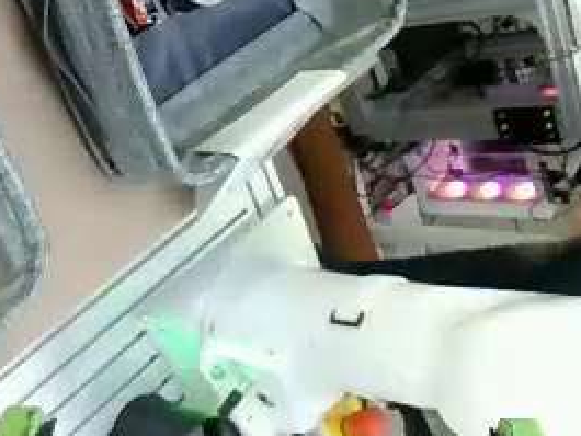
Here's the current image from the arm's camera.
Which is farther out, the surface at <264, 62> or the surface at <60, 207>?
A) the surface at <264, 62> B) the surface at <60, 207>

A)

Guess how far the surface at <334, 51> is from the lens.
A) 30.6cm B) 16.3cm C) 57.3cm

C)

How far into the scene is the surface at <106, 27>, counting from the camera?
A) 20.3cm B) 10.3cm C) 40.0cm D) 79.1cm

C)

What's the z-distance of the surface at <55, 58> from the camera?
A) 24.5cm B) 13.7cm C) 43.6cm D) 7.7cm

C)

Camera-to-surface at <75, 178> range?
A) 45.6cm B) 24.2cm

A)

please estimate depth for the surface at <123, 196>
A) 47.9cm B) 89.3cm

A)

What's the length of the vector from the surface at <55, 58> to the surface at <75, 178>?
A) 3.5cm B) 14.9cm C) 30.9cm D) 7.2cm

D)

